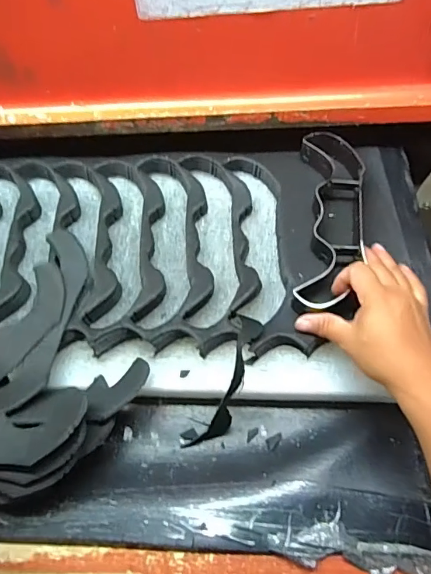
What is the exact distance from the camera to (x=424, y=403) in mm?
384

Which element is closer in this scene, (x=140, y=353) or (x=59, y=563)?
(x=59, y=563)

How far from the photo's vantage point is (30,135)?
1.813 feet

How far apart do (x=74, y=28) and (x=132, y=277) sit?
0.263 metres

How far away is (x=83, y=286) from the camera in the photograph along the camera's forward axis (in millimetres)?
512

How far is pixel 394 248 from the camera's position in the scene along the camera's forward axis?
50.7cm

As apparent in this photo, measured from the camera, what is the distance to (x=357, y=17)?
45.3 centimetres

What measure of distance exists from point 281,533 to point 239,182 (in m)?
0.374

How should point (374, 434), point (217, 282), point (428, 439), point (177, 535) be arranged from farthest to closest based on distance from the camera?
1. point (217, 282)
2. point (374, 434)
3. point (177, 535)
4. point (428, 439)

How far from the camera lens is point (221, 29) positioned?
46.7 cm

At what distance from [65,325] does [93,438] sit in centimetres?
12.1

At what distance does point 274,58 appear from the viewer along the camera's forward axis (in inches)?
19.48

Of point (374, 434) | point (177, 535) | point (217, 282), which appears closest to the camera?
point (177, 535)

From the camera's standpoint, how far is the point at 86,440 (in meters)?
0.439

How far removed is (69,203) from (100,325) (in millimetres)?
169

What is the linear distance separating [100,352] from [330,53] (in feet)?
1.287

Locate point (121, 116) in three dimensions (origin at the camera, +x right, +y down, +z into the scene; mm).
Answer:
(-109, -198, 534)

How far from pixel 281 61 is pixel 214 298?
26.4cm

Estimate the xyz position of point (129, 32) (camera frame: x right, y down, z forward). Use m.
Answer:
(-0.086, -0.255, 0.461)

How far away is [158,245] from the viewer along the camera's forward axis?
21.79 inches

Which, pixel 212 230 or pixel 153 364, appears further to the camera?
pixel 212 230

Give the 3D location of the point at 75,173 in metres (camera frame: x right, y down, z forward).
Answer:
(-0.180, -0.146, 0.589)

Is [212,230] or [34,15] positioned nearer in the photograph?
[34,15]
